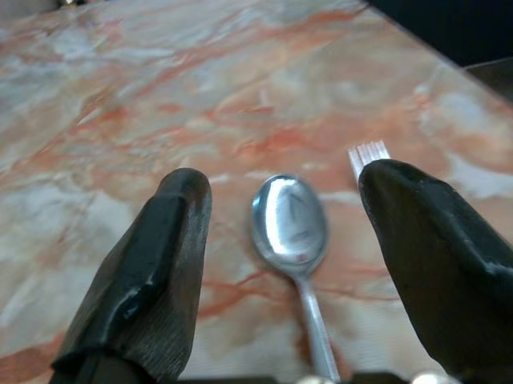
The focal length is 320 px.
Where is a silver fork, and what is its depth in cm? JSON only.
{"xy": [364, 154], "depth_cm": 21.5}
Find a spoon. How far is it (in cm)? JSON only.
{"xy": [289, 226], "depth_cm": 16.7}
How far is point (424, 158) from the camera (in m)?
0.21
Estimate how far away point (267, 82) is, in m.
0.31
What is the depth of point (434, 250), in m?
0.07
